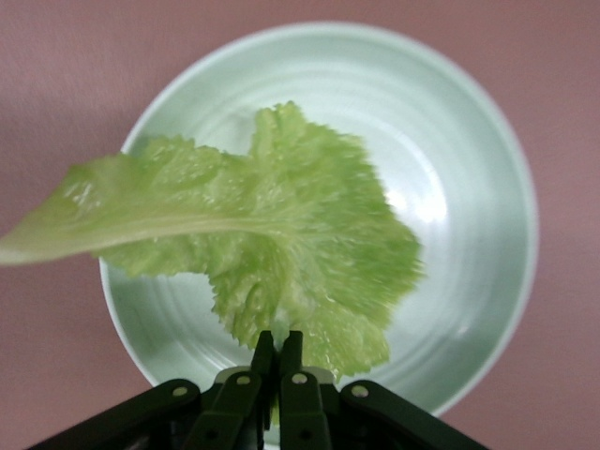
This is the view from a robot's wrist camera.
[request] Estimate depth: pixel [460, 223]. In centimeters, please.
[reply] Maybe 18.3 centimeters.
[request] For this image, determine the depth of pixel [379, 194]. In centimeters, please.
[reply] Around 17.1 centimeters.
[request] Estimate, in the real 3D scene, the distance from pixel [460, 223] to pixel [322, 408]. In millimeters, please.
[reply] Roughly 122 millimeters.
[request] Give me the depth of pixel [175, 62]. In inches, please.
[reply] It's 6.7 inches away.
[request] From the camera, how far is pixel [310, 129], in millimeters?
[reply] Looks like 162 millimeters.
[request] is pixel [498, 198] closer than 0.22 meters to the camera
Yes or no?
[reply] Yes.
